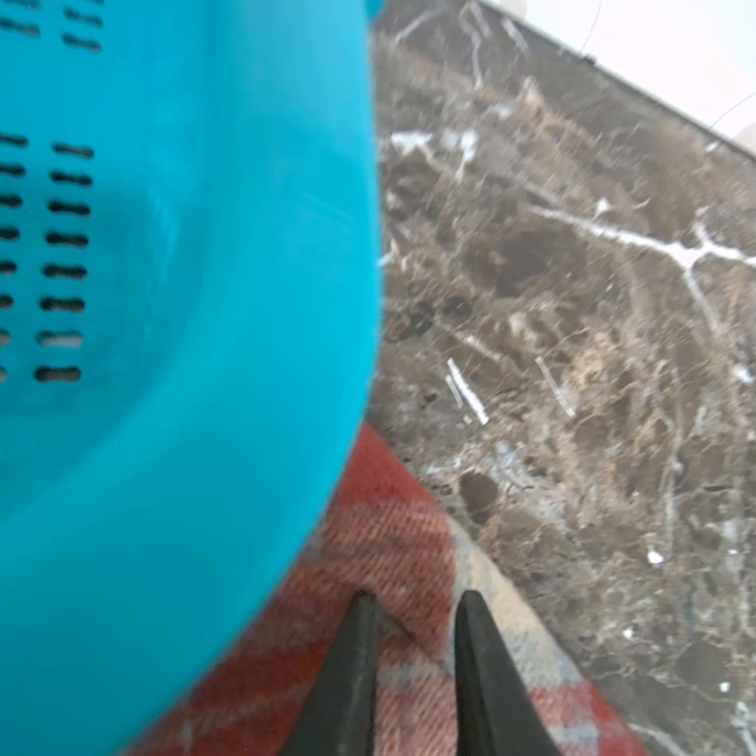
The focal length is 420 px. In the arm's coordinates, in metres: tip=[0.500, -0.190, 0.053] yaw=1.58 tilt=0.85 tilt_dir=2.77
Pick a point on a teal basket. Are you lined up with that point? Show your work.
Teal basket: at (98, 285)
Spot straight below the gripper: (362, 596)
Error right in the picture ≈ -0.079 m
Error up in the picture ≈ 0.079 m
Picture right, in the arm's axes = (cos(yaw), sin(yaw)) = (cos(1.58), sin(1.58)) = (-0.009, 1.000)
Picture up, in the arm's axes = (-sin(yaw), cos(yaw)) = (-1.000, -0.009)
Move = error right × picture right + error up × picture up = -0.079 × (-0.009, 1.000) + 0.079 × (-1.000, -0.009) = (-0.078, -0.080) m
Target = tip + move = (0.500, -0.190) + (-0.078, -0.080) = (0.422, -0.270) m
Distance to move = √((-0.078)² + (-0.080)²) = 0.112 m
Lined up (within 0.02 m)? 0.112 ≥ 0.02, so no
